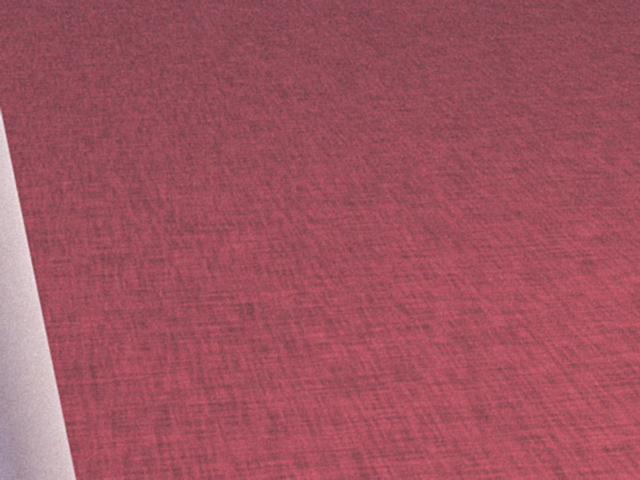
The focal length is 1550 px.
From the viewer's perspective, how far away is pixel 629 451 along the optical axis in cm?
122.0

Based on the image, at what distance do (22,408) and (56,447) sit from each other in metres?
0.027

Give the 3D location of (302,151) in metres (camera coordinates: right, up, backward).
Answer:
(-0.022, 0.112, -1.968)

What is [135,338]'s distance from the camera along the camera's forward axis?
1.420 meters

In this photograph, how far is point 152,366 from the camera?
136.4 centimetres

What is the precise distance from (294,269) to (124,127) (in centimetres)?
56.6

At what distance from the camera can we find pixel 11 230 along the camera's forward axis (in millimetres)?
613

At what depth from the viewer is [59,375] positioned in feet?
4.416

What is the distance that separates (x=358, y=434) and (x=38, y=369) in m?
0.641

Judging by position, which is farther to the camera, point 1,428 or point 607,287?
point 607,287

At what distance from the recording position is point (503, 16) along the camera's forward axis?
273.1 centimetres

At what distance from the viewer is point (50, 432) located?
0.637 meters

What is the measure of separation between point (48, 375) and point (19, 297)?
0.130 ft

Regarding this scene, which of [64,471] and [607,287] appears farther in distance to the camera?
[607,287]

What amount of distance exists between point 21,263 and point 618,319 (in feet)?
3.080

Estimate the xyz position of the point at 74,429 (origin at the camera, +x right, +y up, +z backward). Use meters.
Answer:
(-0.198, -0.153, -1.251)

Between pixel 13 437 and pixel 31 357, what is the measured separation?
3.3cm

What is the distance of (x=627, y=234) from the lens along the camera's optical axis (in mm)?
1686

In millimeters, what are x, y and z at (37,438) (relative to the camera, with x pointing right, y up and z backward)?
(-115, -81, -632)

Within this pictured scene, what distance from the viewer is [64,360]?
4.511 ft

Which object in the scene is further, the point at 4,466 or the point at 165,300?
the point at 165,300
